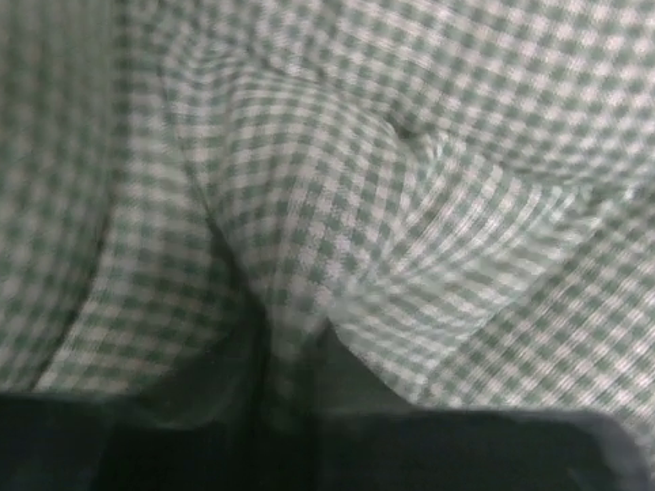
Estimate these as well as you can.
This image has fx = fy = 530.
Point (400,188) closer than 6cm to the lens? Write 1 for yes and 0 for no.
0

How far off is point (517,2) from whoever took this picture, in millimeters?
115mm

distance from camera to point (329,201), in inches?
4.5in

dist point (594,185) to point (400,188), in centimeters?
6.0cm

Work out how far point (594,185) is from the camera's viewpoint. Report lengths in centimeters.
14.2cm

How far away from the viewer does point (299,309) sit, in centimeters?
11.0cm

